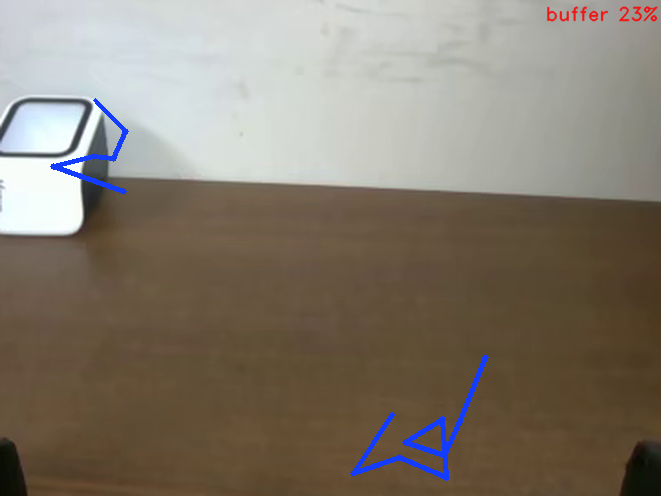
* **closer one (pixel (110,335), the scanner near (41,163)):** pixel (110,335)
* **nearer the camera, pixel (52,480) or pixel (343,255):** pixel (52,480)
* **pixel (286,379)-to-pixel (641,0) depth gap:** 0.185 meters
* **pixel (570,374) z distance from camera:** 0.385 meters
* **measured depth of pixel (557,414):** 0.351 meters
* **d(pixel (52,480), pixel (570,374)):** 0.310 meters
